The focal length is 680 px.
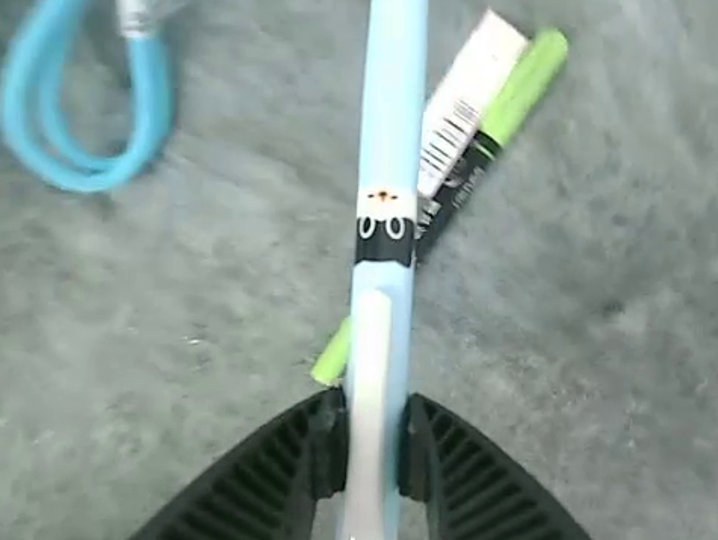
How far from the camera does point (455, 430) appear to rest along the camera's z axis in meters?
0.119

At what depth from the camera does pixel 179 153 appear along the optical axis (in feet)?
0.762

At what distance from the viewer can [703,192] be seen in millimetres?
234

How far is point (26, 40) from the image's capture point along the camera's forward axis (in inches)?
8.73

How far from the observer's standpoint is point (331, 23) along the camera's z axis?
0.228 meters

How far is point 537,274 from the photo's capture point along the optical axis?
0.776ft

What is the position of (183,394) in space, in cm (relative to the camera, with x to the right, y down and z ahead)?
(-6.1, 4.3, 24.1)

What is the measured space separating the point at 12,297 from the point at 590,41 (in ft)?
0.691

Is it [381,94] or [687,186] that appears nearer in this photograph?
[381,94]

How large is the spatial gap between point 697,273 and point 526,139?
0.258 ft

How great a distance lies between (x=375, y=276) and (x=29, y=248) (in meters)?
0.147

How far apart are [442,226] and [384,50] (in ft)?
0.316

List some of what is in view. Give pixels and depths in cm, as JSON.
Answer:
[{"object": "light blue pen", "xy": [393, 170], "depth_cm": 14.0}, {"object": "green pen", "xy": [525, 77], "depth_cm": 22.2}]

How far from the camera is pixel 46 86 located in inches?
9.03

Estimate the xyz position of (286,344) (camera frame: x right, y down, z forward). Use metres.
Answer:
(-0.025, 0.026, 0.240)

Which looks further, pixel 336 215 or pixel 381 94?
pixel 336 215

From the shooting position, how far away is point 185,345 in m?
0.240
